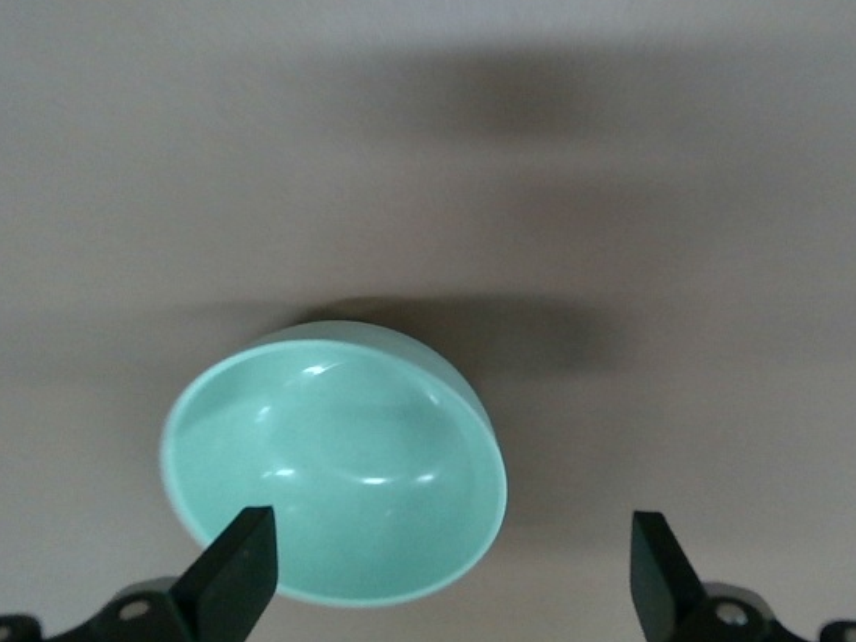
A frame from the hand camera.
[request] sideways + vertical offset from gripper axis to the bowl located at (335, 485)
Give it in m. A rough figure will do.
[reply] It's 0.07 metres left and 0.04 metres down.
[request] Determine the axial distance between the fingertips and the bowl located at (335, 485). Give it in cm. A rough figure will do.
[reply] 12 centimetres along the approach axis.
